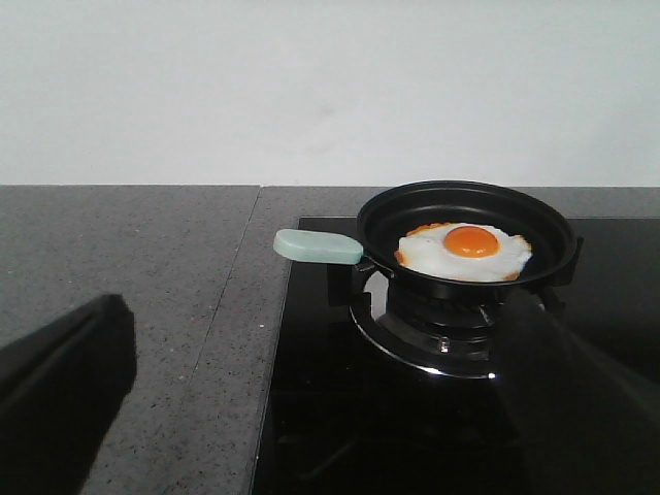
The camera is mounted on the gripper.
**What's the end-to-end length of the pale green handle? Measure in centimeters. A rough figure will do. Spell it out.**
six centimetres

**Is the pale green handle or the fried egg the nearer one?**
the pale green handle

